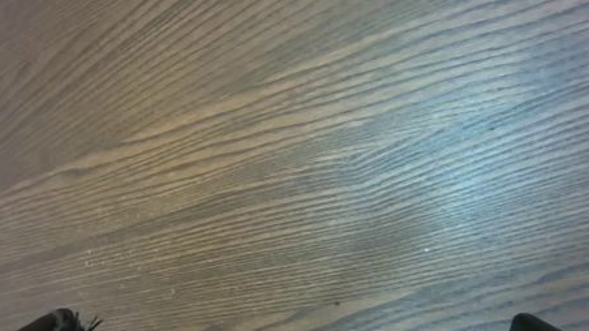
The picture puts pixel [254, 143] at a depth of 30.8 cm.
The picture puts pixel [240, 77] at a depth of 31.9 cm.
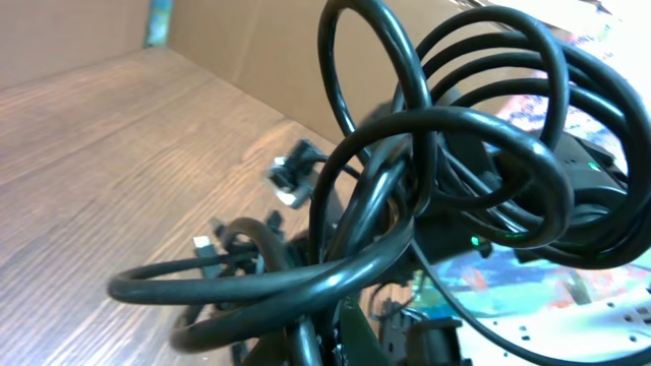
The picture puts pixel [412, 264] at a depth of 23.8 cm.
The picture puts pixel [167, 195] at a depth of 54.4 cm.
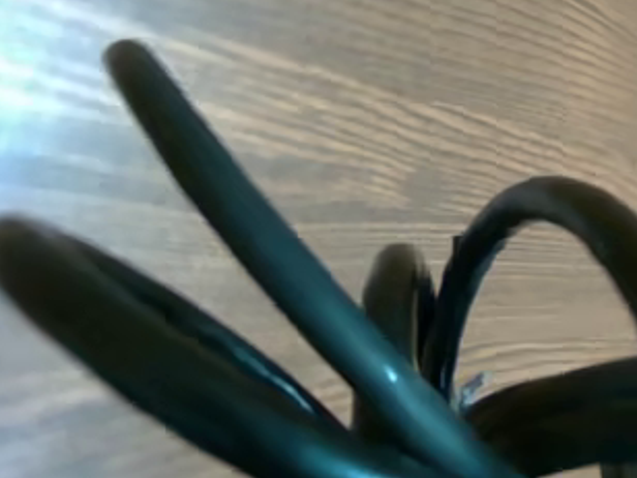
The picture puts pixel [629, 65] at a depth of 57.0 cm.
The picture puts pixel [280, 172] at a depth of 37.2 cm.
